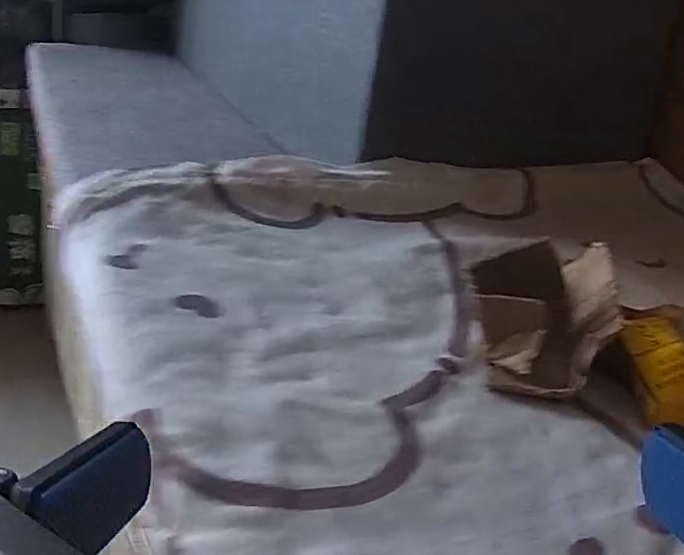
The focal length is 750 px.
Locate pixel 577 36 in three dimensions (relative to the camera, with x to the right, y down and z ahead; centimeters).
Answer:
(21.7, -22.4, 64.2)

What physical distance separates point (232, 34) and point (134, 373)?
2.089 feet

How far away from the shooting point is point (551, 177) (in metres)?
0.675

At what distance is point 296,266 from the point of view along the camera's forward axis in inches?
18.54

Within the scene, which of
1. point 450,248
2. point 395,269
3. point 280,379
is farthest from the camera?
point 450,248

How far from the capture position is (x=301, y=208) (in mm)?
552

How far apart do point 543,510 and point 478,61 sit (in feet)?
1.396

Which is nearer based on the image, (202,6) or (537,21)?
(537,21)

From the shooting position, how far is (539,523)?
28.6 centimetres

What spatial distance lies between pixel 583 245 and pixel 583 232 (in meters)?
0.030

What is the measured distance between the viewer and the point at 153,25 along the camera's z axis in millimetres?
1201

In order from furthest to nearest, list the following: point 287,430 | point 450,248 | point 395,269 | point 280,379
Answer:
point 450,248 > point 395,269 > point 280,379 > point 287,430

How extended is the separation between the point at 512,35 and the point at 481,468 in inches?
16.76

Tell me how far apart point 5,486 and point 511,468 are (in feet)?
0.848

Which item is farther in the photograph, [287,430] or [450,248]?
[450,248]

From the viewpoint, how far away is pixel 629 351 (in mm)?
379

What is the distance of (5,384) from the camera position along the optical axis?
1.181 meters

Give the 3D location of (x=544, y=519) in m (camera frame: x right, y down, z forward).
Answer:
(0.083, 0.101, 0.289)

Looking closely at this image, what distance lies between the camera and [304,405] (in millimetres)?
338

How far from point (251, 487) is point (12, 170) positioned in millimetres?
1185

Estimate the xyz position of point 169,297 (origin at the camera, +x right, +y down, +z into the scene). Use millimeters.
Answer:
(-97, 12, 410)

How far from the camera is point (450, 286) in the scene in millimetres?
479
